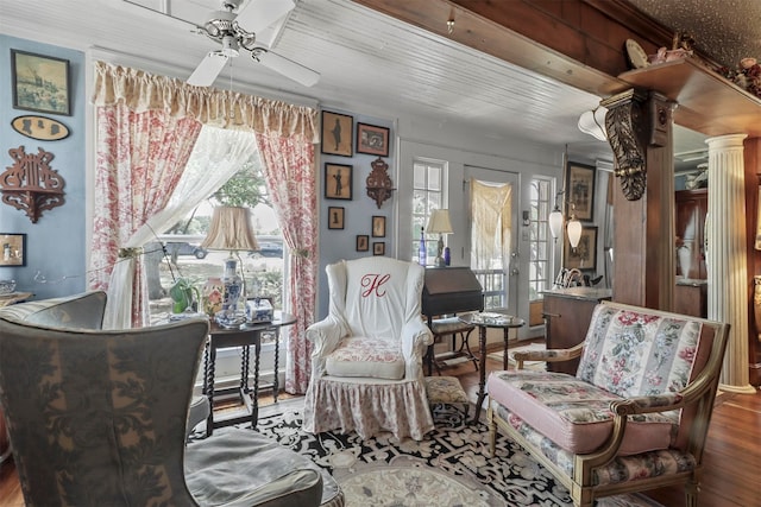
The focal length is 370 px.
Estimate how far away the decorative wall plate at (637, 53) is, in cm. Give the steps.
Opposite edges: (628, 38), (643, 67)
Real span ≈ 18.7 cm
Span in the image = √((643 − 628)² + (67 − 38)²) = 33 px
Distance from the camera = focal length × real span ÷ span in the image = 370 × 18.7 ÷ 33 = 209.7 cm
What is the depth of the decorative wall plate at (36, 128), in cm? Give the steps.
Opposite edges: (10, 123), (71, 133)
Real span ≈ 39.8 cm
Span in the image = √((71 − 10)² + (133 − 123)²) = 62 px
Distance from the camera = focal length × real span ÷ span in the image = 370 × 39.8 ÷ 62 = 237.5 cm
